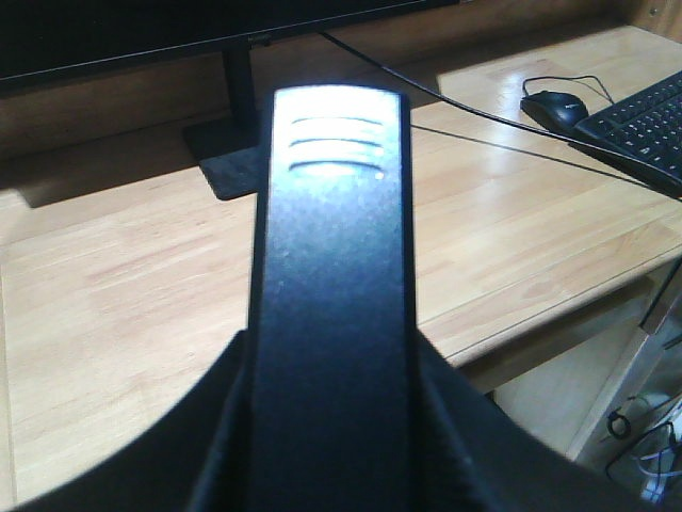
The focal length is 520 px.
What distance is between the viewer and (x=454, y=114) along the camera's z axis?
2.492 ft

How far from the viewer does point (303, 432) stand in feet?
0.298

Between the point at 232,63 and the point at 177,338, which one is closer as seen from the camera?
the point at 177,338

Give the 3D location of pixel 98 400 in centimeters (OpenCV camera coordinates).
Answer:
(-18.0, 13.1, 41.2)

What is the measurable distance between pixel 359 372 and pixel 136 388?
0.374 m

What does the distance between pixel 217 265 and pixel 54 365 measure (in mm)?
166

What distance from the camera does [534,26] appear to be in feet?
3.244

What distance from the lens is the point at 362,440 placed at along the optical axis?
0.291ft

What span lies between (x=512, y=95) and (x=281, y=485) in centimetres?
80.9

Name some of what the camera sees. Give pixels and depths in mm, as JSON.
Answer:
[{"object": "stapler", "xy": [333, 267], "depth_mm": 101}]

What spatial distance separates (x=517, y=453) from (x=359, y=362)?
31 millimetres

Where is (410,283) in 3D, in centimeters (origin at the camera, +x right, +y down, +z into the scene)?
(1.6, 1.0, 10.2)

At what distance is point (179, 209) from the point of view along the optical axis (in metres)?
0.598

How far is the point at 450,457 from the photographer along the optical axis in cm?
8.1

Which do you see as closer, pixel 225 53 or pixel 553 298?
pixel 553 298

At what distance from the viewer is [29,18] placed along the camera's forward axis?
1.530 feet

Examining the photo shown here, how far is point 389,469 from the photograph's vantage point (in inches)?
3.34
